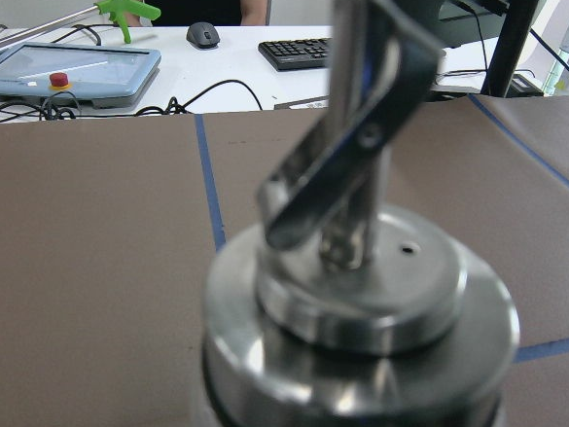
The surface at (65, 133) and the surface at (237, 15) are 38.9 inches apart.
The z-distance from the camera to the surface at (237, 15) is 53.6 inches.
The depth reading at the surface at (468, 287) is 6.1 inches.
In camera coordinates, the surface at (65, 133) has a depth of 20.5 inches.
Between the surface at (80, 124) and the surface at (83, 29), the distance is 25.5 inches.
